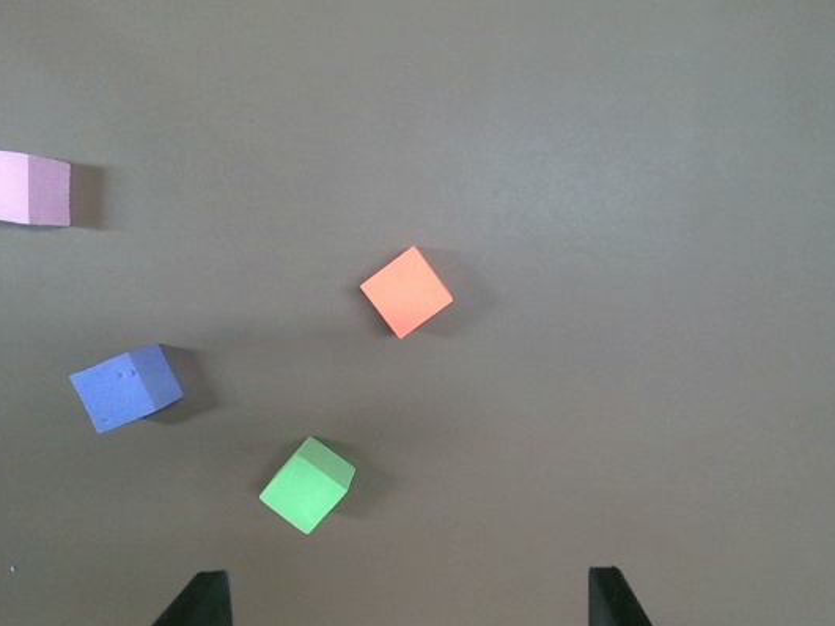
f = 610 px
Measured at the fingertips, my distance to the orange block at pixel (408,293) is fifteen inches.
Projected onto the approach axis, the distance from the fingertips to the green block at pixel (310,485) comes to sixteen inches.
